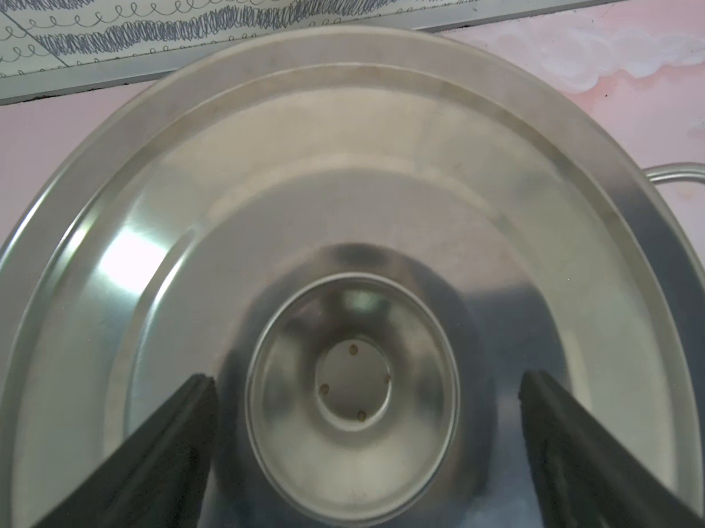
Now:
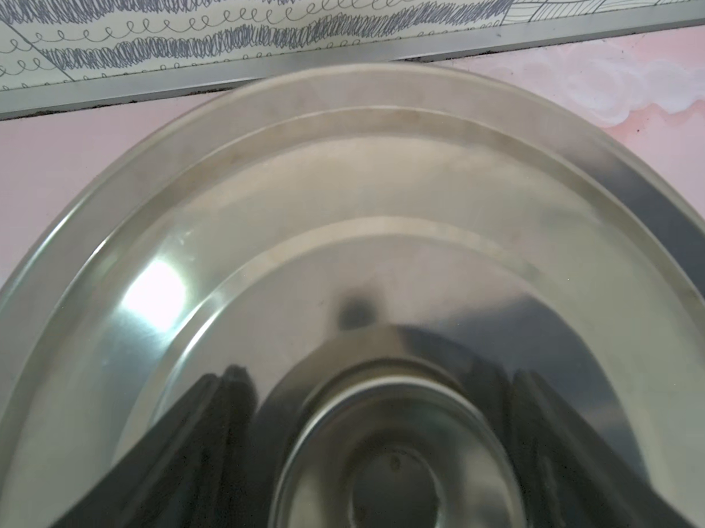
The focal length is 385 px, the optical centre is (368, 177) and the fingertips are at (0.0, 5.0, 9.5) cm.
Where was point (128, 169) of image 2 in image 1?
[121, 123]
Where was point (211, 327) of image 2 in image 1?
[191, 256]
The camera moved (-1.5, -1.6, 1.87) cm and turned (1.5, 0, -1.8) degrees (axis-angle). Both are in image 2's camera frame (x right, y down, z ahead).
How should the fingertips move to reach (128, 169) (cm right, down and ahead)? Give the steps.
Match in image 1: (121, 123)
Lens distortion: small, but non-square pixels can throw off triangulation
Estimated depth ≈ 13.3 cm
Right of the camera = (x − centre x) × depth ÷ focal length = (128 − 368) × 13.3 ÷ 385 = -8.3 cm
Down from the camera = (y − centre y) × depth ÷ focal length = (169 − 177) × 13.3 ÷ 385 = -0.3 cm
From the fingertips = (right, down, depth) − fingertips = (-8.3, -0.3, 13.3) − (0.0, 5.0, 9.5) = (-8.3, -5.3, 3.8) cm
Would the fingertips close on that exact spot? no
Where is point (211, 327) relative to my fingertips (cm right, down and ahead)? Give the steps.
Match in image 1: (191, 256)
Lens distortion: small
Corrected for the turn = (191, 256) rotated by (-1.5, 0, 1.8) degrees = (187, 261)
Disparity in y = 261 − 327 = -66 px
Pixels from centre = 261 − 177 = 84 px
Depth = (focal length × move down − pixels from centre × move ahead) ÷ disparity = (385 × (-1.6) − 84 × 1.87) ÷ (-66) = (-616 − 157.08) ÷ (-66) = -773.08 ÷ (-66) = 11.7 cm
Right of the camera ≈ -4.8 cm
Down from the camera ≈ 4.3 cm
From the fingertips = (right, down, depth) − fingertips = (-4.8, 4.3, 11.7) − (0.0, 5.0, 9.5) = (-4.8, -0.7, 2.2) cm
Would the fingertips close on that exact spot? no
